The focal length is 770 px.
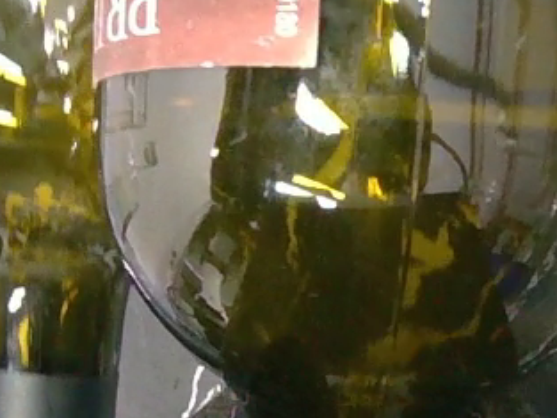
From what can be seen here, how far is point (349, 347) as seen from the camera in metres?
0.09

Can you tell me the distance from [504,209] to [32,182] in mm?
92

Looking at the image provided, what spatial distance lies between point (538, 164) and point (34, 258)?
0.10 meters

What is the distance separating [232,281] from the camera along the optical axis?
0.09 meters

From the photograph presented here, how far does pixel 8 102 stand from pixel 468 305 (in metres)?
0.09

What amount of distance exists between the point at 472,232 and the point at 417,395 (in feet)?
0.08

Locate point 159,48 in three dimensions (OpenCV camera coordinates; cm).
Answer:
(-1.2, -1.6, 8.5)

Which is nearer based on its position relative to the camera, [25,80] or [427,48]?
[427,48]

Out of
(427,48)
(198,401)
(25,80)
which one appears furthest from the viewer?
(198,401)

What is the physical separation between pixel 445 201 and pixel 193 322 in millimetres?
37

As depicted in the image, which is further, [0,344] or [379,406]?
[0,344]

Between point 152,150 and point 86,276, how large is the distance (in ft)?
0.23

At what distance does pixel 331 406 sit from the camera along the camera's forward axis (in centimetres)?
9.8

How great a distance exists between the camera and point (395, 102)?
0.08 meters

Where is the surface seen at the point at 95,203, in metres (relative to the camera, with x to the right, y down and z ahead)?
(-0.033, -0.001, 0.149)

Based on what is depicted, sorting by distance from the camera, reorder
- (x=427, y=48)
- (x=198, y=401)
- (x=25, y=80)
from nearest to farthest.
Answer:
(x=427, y=48)
(x=25, y=80)
(x=198, y=401)

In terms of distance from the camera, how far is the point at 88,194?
14.8cm

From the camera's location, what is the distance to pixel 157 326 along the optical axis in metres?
0.21

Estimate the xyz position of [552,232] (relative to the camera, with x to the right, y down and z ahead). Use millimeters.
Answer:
(32, 3, 86)

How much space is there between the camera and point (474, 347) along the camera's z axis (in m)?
0.09

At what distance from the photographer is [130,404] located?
217mm

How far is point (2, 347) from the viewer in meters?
0.16

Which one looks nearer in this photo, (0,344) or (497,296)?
(497,296)
